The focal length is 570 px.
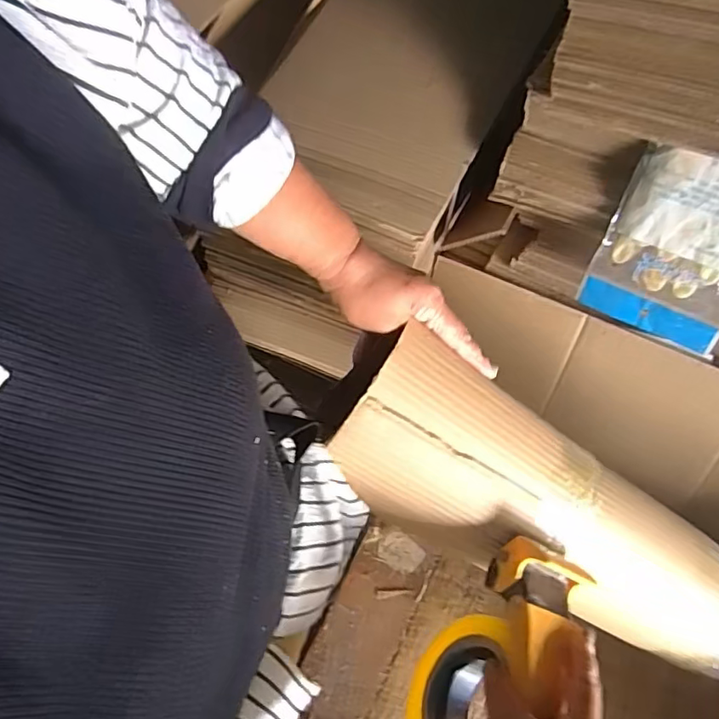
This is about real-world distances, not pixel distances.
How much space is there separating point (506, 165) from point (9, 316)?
55.0cm

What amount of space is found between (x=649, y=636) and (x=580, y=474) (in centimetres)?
16.5

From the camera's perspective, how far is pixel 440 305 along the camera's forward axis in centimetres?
42.7

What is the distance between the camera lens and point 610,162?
567 millimetres

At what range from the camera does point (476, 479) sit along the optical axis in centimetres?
41.7

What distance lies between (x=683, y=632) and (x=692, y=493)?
8.41 inches

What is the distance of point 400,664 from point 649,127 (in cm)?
58.0

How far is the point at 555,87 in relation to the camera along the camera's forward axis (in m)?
0.532

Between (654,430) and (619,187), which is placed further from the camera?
(654,430)

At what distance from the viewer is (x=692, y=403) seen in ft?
1.985

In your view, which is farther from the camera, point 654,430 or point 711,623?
point 654,430

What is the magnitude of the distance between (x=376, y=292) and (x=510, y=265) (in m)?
0.329

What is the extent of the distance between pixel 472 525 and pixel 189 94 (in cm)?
35.1

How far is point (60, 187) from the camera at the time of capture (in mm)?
192

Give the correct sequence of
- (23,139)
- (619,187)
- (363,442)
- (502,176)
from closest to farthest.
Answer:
(23,139), (363,442), (619,187), (502,176)

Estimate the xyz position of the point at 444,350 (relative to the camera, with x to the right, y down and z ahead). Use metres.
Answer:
(0.067, -0.005, 0.430)

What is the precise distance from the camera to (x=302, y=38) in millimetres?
768

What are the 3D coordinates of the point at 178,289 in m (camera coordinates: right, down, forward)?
(-0.066, -0.025, 0.219)

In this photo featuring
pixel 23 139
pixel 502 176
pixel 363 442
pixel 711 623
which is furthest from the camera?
pixel 502 176

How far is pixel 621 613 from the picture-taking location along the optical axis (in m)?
0.457

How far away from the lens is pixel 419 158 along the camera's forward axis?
65.9cm

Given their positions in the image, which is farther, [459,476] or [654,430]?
[654,430]

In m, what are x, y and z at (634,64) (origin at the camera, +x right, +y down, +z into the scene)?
(0.234, -0.246, 0.486)
